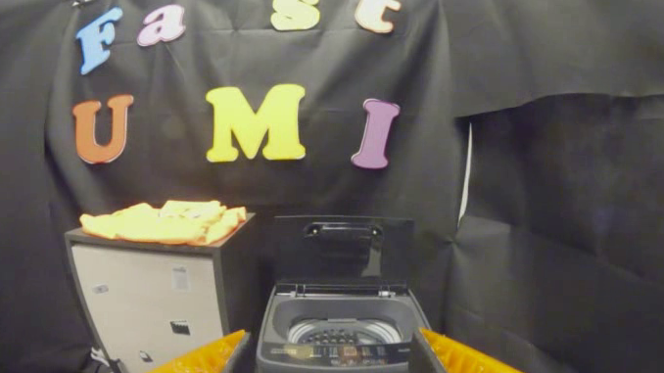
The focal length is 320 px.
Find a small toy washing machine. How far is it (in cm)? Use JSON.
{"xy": [343, 318], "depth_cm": 77.9}
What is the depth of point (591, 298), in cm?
56.4
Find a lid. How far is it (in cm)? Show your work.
Location: (339, 252)
Edges: (276, 249), (410, 253)
Apparent span = sqrt((410 - 276)**2 + (253 - 249)**2) = 134 px
True span ~ 34.1 cm
Distance from the camera = focal length * true span / apparent span = 320 * 34.1 / 134 = 81.4 cm
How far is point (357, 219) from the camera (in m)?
0.776
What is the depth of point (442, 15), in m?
1.024
